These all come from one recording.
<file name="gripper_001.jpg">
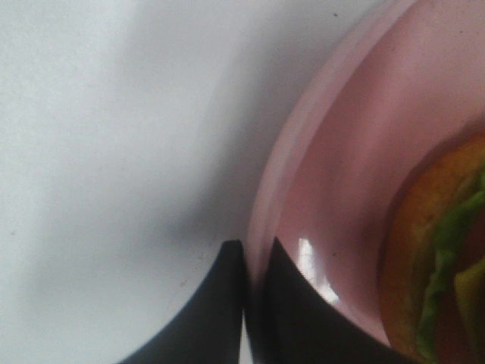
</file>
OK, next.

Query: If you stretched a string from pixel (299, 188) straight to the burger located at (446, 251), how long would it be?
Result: 5.1 cm.
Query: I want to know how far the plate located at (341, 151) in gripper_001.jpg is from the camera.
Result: 13.0 cm.
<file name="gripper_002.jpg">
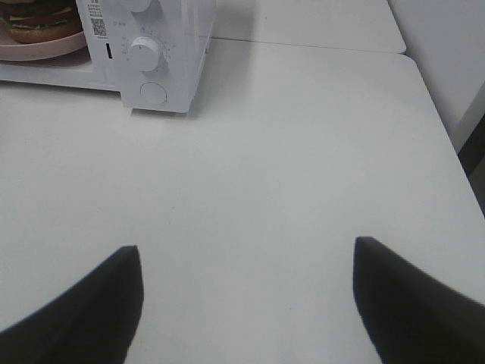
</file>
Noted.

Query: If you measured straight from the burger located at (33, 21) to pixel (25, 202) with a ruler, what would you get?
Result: 23.2 cm.
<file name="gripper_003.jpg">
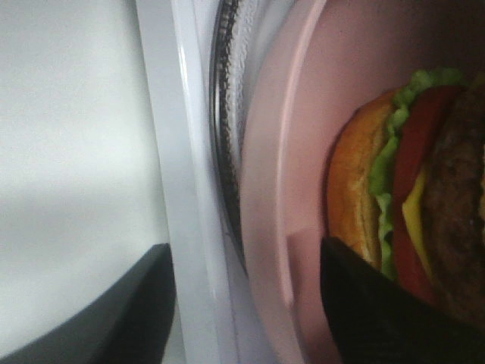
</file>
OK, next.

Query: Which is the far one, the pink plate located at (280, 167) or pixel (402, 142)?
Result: Pixel (402, 142).
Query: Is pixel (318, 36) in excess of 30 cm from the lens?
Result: No.
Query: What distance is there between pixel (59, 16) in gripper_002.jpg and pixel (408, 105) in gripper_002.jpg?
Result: 51.5 cm.
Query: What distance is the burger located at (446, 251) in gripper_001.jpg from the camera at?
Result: 12.4 cm.
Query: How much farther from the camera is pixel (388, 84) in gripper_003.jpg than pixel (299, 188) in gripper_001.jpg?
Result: 5.1 cm.
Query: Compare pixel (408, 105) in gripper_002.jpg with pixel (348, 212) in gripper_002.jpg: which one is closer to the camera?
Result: Pixel (348, 212) in gripper_002.jpg.
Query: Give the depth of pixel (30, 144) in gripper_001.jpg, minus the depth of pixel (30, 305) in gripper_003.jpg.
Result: -2.6 cm.
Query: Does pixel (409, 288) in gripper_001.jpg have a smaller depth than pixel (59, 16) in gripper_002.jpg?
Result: Yes.
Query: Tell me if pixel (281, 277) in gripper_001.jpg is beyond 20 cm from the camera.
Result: No.
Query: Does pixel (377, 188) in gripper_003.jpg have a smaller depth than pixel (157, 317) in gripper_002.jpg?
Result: Yes.
